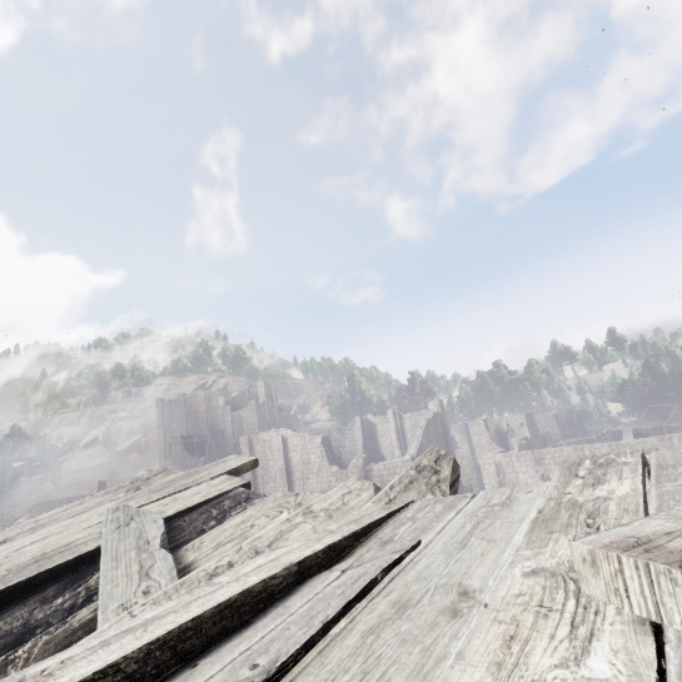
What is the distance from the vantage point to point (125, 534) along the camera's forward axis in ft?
12.5

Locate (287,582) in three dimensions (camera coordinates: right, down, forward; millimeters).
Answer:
(-328, 1449, 2358)

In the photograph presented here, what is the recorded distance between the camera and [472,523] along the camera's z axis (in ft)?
8.73

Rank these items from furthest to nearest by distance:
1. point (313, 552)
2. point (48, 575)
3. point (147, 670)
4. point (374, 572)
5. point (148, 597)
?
point (48, 575) > point (148, 597) > point (313, 552) > point (374, 572) > point (147, 670)

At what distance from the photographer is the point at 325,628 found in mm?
1745

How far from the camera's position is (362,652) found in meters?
1.53

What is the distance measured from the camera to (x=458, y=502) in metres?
3.28

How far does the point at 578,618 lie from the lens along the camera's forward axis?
132 cm

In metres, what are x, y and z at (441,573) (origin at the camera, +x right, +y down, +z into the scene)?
(0.49, 1.18, 2.03)

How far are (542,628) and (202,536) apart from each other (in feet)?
11.2

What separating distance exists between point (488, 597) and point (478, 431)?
49726 millimetres

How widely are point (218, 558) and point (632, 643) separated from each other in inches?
119

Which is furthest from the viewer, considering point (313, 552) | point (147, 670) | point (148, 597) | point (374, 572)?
point (148, 597)

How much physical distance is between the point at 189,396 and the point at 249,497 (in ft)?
244

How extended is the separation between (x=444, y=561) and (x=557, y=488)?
116cm

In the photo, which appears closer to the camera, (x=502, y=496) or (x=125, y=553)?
(x=502, y=496)

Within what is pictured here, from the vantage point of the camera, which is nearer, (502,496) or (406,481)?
(502,496)

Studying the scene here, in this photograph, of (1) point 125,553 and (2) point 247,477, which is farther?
(2) point 247,477

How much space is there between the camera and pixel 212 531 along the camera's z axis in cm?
395

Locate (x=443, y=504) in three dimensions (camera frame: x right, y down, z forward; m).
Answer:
(0.83, 1.37, 3.34)

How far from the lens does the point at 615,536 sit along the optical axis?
49.1 inches

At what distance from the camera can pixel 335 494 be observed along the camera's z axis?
4512 millimetres

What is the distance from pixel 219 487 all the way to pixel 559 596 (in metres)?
4.36
